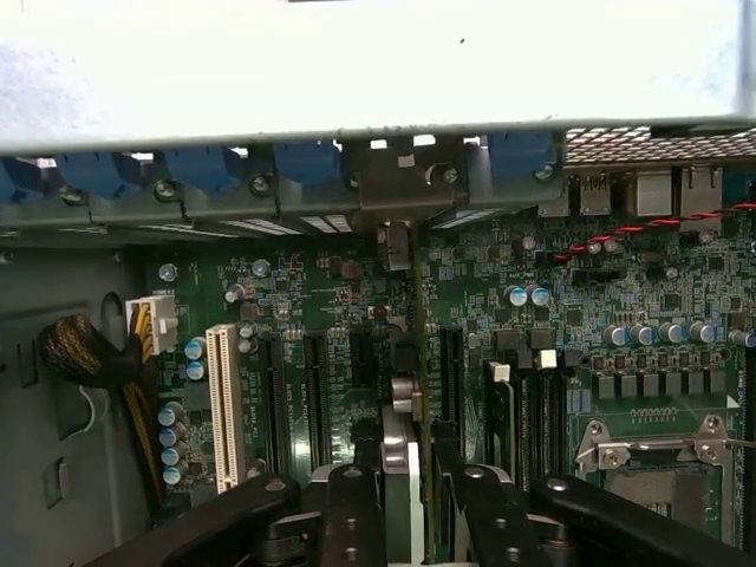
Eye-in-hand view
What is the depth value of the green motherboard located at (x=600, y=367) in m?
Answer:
0.214
